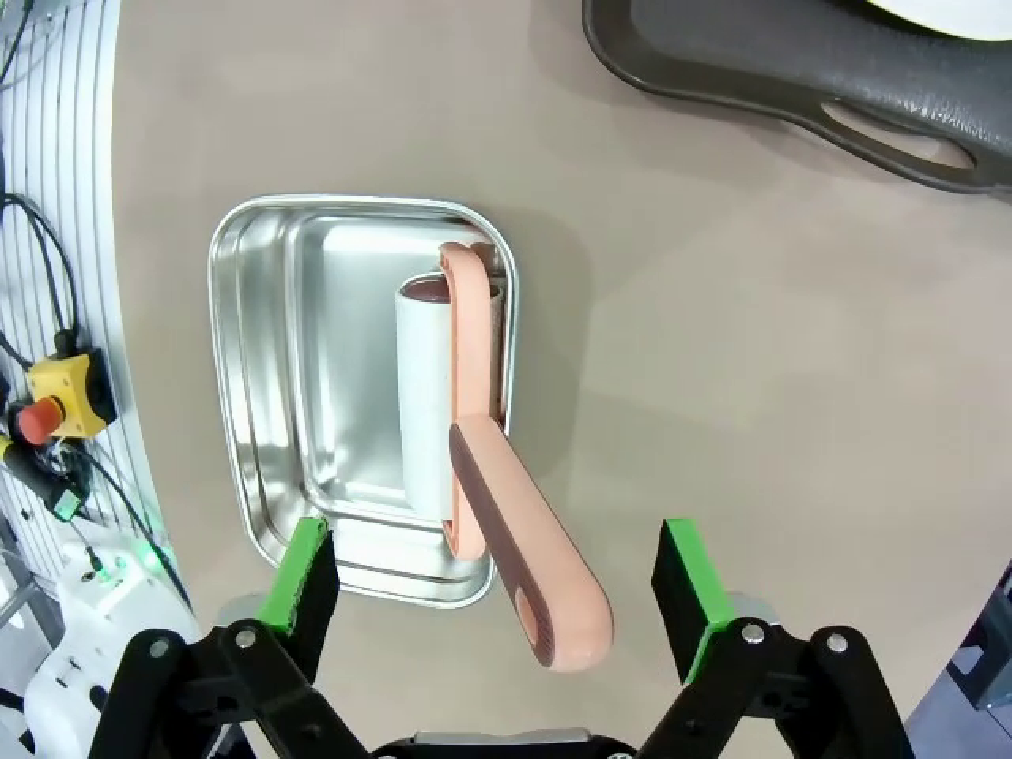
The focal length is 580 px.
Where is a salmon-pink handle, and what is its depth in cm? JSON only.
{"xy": [516, 538], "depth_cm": 14.7}
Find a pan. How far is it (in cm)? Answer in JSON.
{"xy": [269, 396], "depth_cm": 26.7}
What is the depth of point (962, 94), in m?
0.183
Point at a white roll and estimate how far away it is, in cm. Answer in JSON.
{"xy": [424, 396], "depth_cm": 22.9}
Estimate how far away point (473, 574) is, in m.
0.261
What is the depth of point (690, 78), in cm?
19.5
